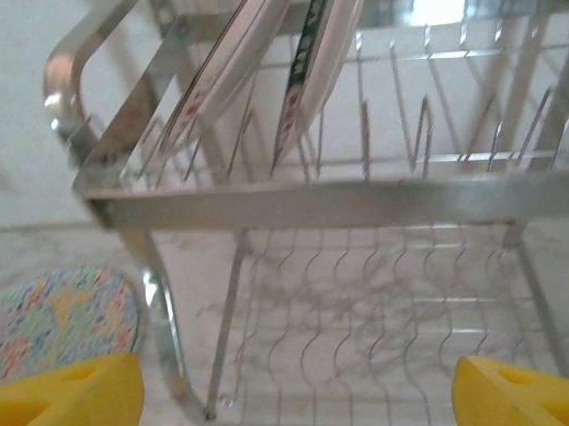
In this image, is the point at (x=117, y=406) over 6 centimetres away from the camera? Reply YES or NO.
YES

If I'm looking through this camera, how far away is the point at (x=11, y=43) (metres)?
Estimated at 0.512 metres.

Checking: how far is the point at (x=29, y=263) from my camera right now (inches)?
Close to 28.2 inches.

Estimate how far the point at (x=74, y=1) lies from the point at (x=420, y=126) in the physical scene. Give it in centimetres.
They're about 42.6 centimetres apart.

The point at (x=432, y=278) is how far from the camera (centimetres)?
Roughly 58.1 centimetres from the viewpoint.

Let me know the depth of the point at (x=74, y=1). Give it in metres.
Roughly 0.466 metres.

